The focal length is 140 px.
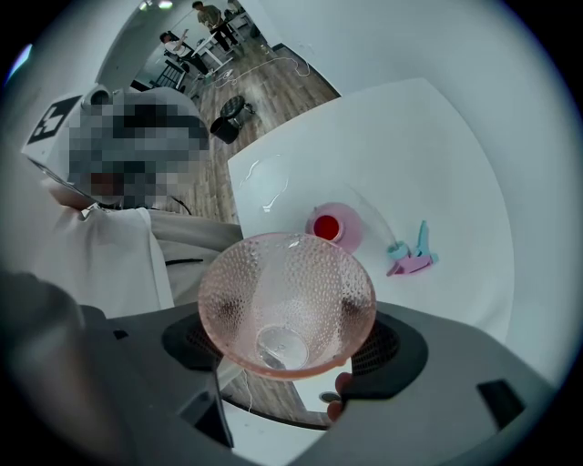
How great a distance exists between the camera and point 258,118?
1.312 meters

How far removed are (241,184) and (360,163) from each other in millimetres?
280

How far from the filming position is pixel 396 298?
202mm

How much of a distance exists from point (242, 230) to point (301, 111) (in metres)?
1.442

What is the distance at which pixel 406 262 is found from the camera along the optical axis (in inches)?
7.38

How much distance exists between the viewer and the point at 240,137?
140.2 cm

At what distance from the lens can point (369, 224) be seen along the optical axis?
228 mm

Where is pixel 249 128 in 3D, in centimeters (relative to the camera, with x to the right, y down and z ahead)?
(-48.0, -119.6, 135.5)

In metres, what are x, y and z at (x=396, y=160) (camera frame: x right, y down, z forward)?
(0.201, -0.135, 0.208)

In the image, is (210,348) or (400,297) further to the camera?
(400,297)

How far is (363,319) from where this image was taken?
0.212 ft

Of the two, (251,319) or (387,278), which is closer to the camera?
(251,319)

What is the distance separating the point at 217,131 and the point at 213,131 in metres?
0.107

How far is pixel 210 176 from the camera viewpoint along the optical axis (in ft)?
5.115

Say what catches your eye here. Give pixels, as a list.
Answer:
- pink container (332, 227)
- pink dimpled glass cup (287, 292)

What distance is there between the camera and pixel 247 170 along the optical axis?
334mm

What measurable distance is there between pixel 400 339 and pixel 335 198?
0.239 m
